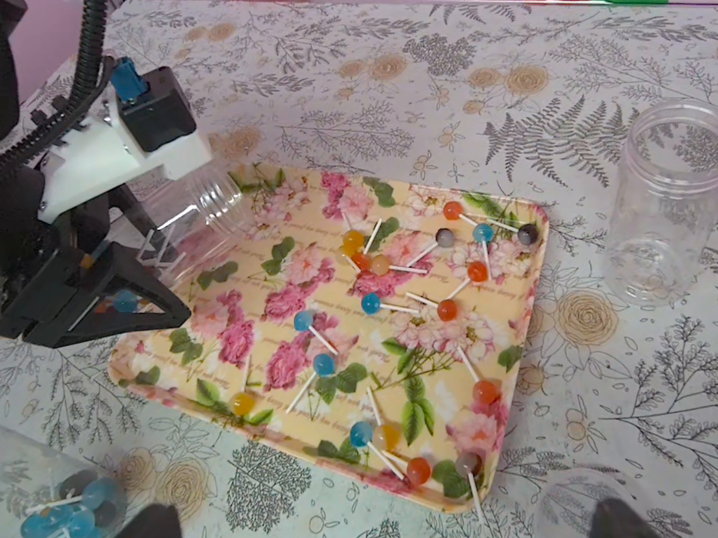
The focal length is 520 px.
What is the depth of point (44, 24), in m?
0.762
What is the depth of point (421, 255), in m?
0.394
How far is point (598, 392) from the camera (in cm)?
31.7
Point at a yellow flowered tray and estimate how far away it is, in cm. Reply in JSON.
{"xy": [289, 272], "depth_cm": 41.8}
